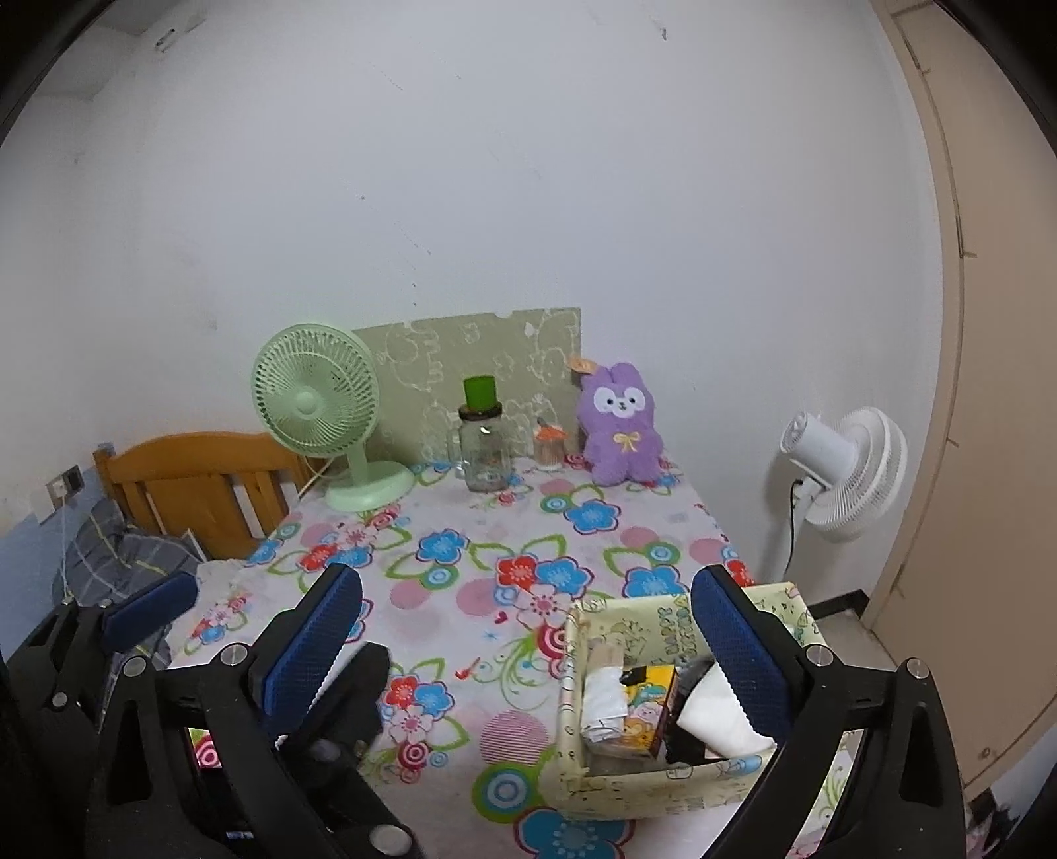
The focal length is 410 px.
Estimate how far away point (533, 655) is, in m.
0.368
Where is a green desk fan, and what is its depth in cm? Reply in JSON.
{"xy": [314, 374], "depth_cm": 52.2}
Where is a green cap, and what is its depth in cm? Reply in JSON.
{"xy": [479, 389], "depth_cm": 63.9}
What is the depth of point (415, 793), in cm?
23.0
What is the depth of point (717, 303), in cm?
70.1
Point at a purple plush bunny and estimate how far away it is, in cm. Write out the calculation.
Pixel: (614, 410)
Endpoints: (586, 431), (653, 419)
Size in the image = √((653 − 586)² + (431 − 419)²) = 68 px
Real size ≈ 12.0 cm
Distance = focal length × real size ÷ size in the image = 410 × 12.0 ÷ 68 = 72.4 cm
